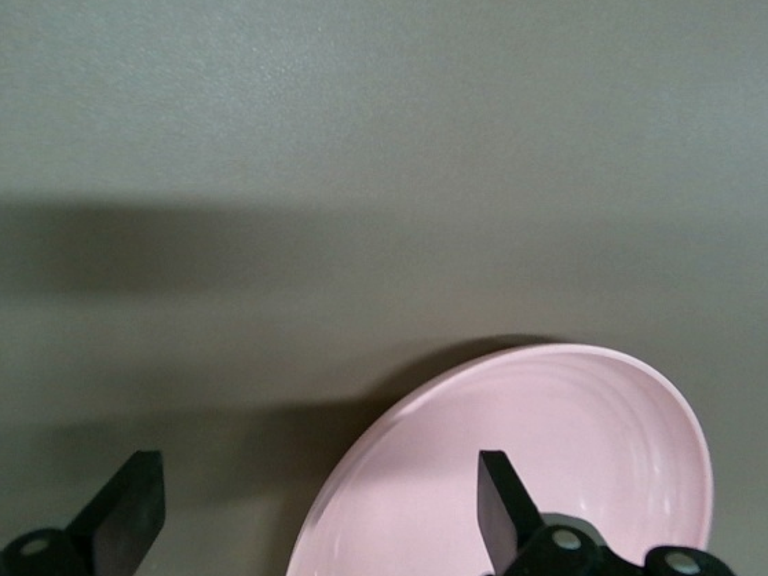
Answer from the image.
**Question:** How far is the pink plate at pixel (558, 462) beyond where the jaws currently end, along the gripper axis in inches?
**Answer:** 2.7 inches

**Question:** What's the gripper-frame vertical offset between the gripper's line and the pink plate at pixel (558, 462) in inches?
**Answer:** Down 1.3 inches

**Question:** Sideways, where's the pink plate at pixel (558, 462) compared to the fingertips in inches?
**Answer:** Right 4.0 inches

